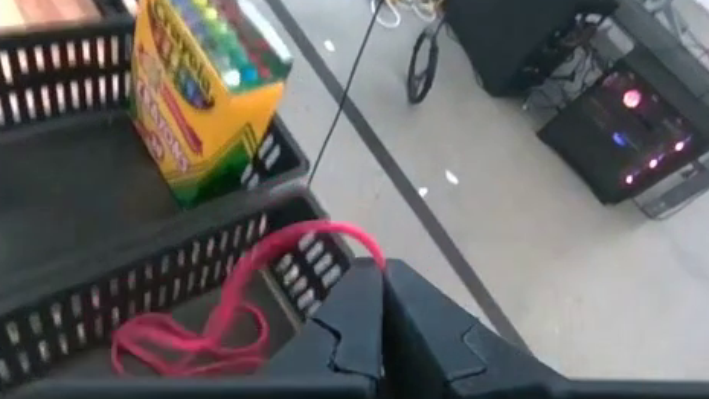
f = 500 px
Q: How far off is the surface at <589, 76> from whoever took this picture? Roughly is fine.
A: 90 in
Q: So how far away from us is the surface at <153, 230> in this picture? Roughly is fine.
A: 7 in
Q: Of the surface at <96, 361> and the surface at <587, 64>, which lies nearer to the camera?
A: The surface at <96, 361>
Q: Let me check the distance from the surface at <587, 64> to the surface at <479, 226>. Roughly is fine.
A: 41 in
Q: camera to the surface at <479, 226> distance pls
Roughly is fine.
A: 71 in
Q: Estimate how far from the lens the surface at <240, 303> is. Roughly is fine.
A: 9 in
